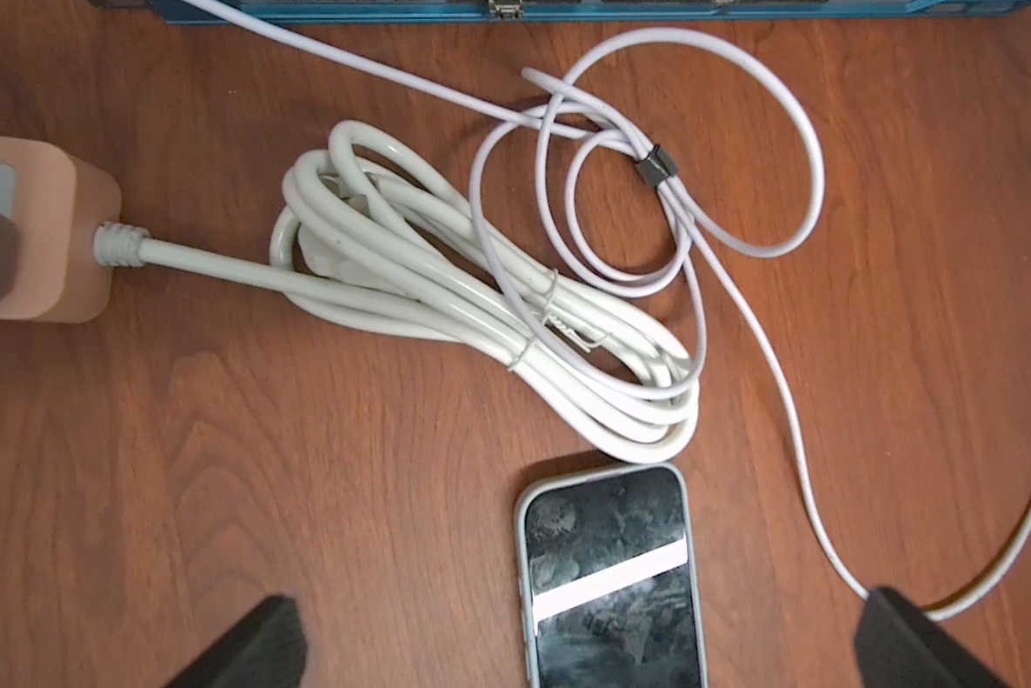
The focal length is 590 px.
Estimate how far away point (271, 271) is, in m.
0.201
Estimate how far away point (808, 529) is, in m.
0.281
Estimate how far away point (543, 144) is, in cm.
23.1
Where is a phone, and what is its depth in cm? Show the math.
Location: (608, 569)
Endpoints: (526, 639), (700, 621)
Span in pixels = √((700 − 526)² + (639 − 621)²) = 175 px
Real span ≈ 7.6 cm
Depth = focal length × real span / span in pixels = 590 × 7.6 / 175 = 25.6 cm
